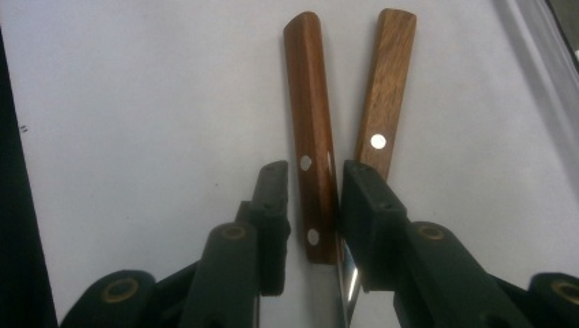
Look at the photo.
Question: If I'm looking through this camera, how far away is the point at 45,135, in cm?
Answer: Roughly 12.0 centimetres.

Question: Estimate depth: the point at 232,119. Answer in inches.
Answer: Roughly 5.0 inches.

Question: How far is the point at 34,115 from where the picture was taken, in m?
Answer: Roughly 0.121 metres.

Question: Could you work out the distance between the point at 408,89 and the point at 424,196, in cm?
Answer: Roughly 4.8 centimetres.

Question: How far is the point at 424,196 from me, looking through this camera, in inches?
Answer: Roughly 5.0 inches.

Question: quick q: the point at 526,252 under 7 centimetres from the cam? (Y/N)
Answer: N.

